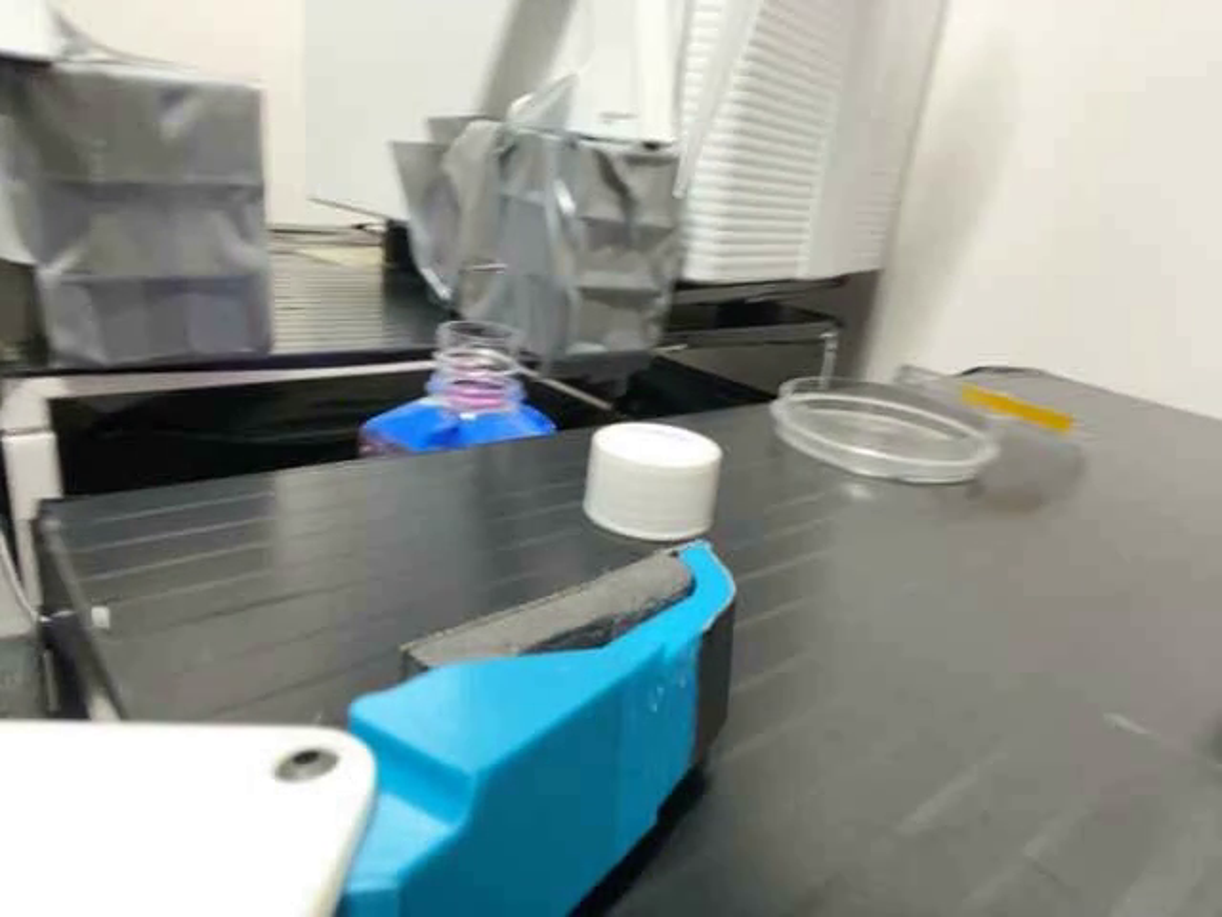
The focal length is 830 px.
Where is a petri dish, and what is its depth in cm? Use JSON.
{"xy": [867, 428], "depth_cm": 40.0}
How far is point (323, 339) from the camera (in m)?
0.434
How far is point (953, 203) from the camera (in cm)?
71.9
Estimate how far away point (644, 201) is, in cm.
45.5
